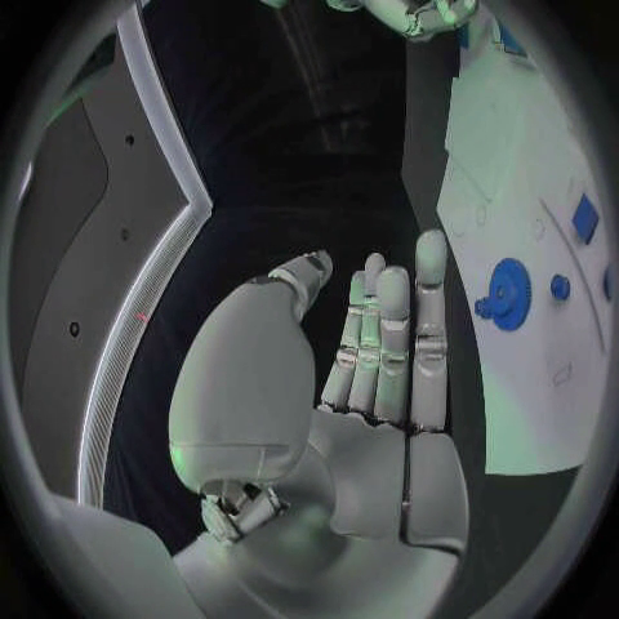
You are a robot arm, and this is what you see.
Input: Pick the nearer of pixel column 444, row 167 and pixel column 169, row 363.
a. pixel column 169, row 363
b. pixel column 444, row 167
Output: b. pixel column 444, row 167
Input: Pick the nearer of pixel column 167, row 236 and pixel column 458, row 208.
a. pixel column 458, row 208
b. pixel column 167, row 236
Output: a. pixel column 458, row 208
Input: Pick the nearer of pixel column 451, row 338 and pixel column 458, row 197.
a. pixel column 458, row 197
b. pixel column 451, row 338
Output: a. pixel column 458, row 197
Input: How far is pixel column 417, row 165 located from pixel column 458, row 208?
a. 0.405 metres
b. 0.697 metres
c. 0.236 metres
Output: c. 0.236 metres
Input: Estimate the distance between the camera and pixel column 417, row 165.
a. 0.365 metres
b. 0.620 metres
c. 1.056 metres
Output: a. 0.365 metres
Input: Distance, pixel column 167, row 236 to pixel column 458, row 197?
a. 1.528 metres
b. 1.012 metres
c. 2.306 metres
Output: a. 1.528 metres
Input: What's the length of the vector from pixel column 444, row 167 to pixel column 451, row 338?
a. 0.267 metres
b. 0.379 metres
Output: a. 0.267 metres
